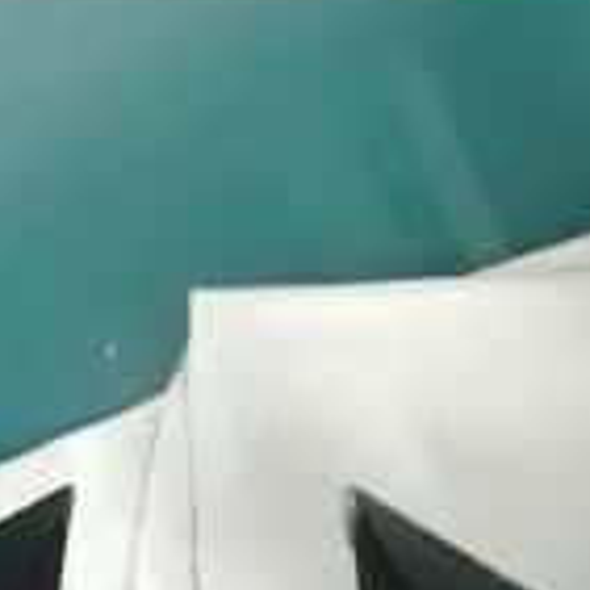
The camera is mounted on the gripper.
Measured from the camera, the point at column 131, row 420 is 27.5 cm away.
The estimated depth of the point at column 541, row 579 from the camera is 24.9 cm.
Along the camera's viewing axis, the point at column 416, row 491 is 25.8 cm out.
